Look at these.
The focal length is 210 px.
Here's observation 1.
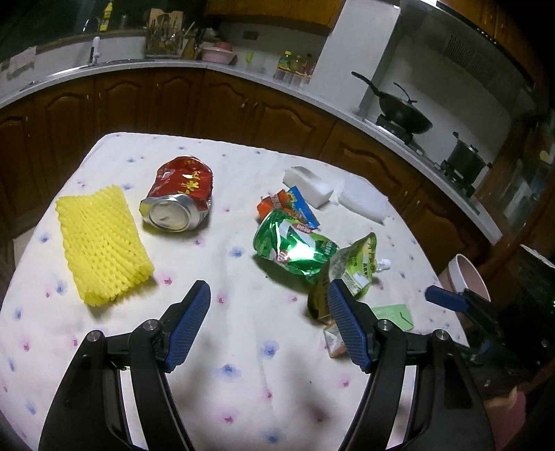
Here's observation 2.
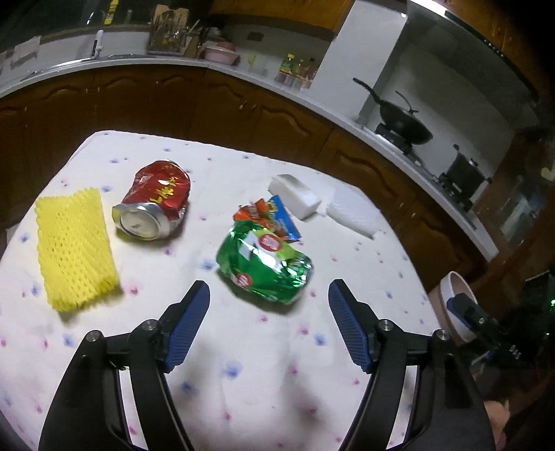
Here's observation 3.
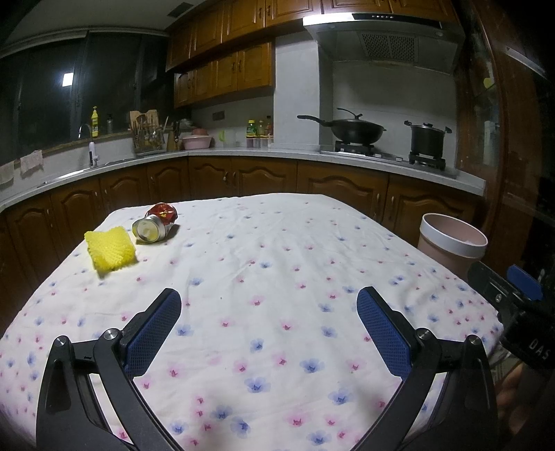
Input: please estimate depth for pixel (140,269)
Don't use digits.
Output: twenty-eight centimetres
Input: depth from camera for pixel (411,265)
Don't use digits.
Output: twenty-nine centimetres
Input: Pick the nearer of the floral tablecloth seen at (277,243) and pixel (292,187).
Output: the floral tablecloth seen at (277,243)
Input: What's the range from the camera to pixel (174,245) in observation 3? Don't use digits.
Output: thirty-five centimetres
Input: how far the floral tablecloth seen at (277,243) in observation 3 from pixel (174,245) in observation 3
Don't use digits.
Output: eighteen centimetres
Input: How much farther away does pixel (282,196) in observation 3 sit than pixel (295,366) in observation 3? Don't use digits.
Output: forty-eight centimetres
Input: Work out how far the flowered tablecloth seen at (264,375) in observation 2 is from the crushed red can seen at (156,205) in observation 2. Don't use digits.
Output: eighteen centimetres
